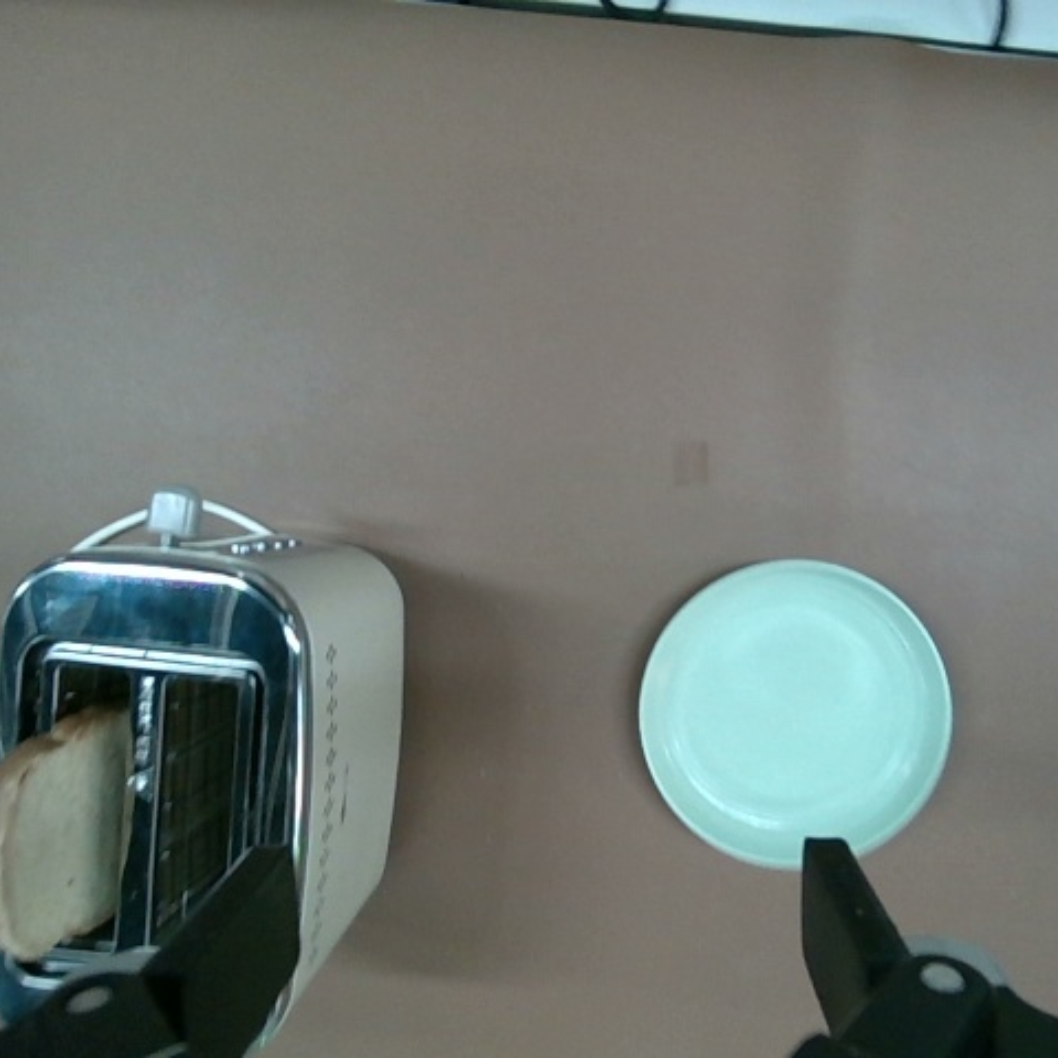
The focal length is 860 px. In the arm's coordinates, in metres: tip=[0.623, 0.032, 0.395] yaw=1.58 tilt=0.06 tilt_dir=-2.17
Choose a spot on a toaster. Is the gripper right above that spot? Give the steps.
Toaster: at (245, 649)
Spot straight below the gripper: (624, 597)
Error right in the image ~ -0.169 m
Error up in the image ~ 0.002 m
Image right, in the arm's axes = (cos(yaw), sin(yaw)) = (cos(1.58), sin(1.58)) = (-0.009, 1.000)
Image up, in the arm's axes = (-sin(yaw), cos(yaw)) = (-1.000, -0.009)
Move = error right * image right + error up * image up = -0.169 * (-0.009, 1.000) + 0.002 * (-1.000, -0.009) = (0.000, -0.169) m
Target = tip + move = (0.623, 0.032) + (0.000, -0.169) = (0.623, -0.137) m
Length of the move = sqrt(0.000**2 + (-0.169)**2) = 0.169 m
Lined up (within 0.02 m)? 0.169 >= 0.02, so no
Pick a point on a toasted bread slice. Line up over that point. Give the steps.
Toasted bread slice: at (45, 843)
Spot straight below the gripper: (624, 597)
Error right in the image ~ -0.253 m
Error up in the image ~ -0.081 m
Image right, in the arm's axes = (cos(yaw), sin(yaw)) = (cos(1.58), sin(1.58)) = (-0.009, 1.000)
Image up, in the arm's axes = (-sin(yaw), cos(yaw)) = (-1.000, -0.009)
Move = error right * image right + error up * image up = -0.253 * (-0.009, 1.000) + (-0.081) * (-1.000, -0.009) = (0.083, -0.252) m
Target = tip + move = (0.623, 0.032) + (0.083, -0.252) = (0.706, -0.220) m
Length of the move = sqrt(0.083**2 + (-0.252)**2) = 0.265 m
Lined up to begin with (within 0.02 m)? 0.265 >= 0.02, so no
